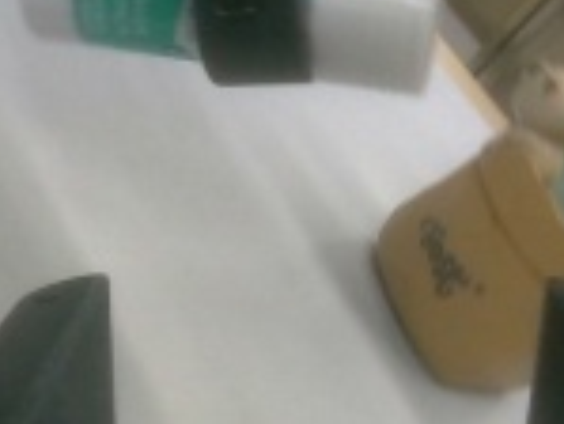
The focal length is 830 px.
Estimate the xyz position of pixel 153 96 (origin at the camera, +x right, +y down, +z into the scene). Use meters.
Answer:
(-0.049, -0.043, 0.316)

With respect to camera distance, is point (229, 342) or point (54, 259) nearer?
point (54, 259)

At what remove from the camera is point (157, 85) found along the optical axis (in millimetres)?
323

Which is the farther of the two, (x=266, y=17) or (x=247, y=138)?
(x=247, y=138)

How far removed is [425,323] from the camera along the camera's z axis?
0.976 feet

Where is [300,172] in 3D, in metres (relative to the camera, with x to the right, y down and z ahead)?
(0.008, -0.016, 0.345)

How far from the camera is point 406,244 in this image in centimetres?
31.0

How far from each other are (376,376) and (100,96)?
0.455ft

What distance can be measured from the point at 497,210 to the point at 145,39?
0.14 m

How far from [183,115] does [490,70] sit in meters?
1.50

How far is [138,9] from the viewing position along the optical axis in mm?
193

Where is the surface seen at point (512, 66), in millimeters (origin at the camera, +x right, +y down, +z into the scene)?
(459, -288, 1693)

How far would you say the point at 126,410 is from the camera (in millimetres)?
209

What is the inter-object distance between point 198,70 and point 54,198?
0.397 ft

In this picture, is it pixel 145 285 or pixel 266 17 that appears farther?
pixel 145 285

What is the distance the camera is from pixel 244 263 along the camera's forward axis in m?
0.28

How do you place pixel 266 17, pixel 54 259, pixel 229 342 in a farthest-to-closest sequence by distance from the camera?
pixel 229 342 > pixel 54 259 > pixel 266 17

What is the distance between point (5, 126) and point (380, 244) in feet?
0.49

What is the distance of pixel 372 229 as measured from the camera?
0.35m

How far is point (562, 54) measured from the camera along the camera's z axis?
1.62 m

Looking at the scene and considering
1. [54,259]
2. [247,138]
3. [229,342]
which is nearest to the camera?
[54,259]

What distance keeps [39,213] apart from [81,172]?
0.093ft

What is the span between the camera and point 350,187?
362mm
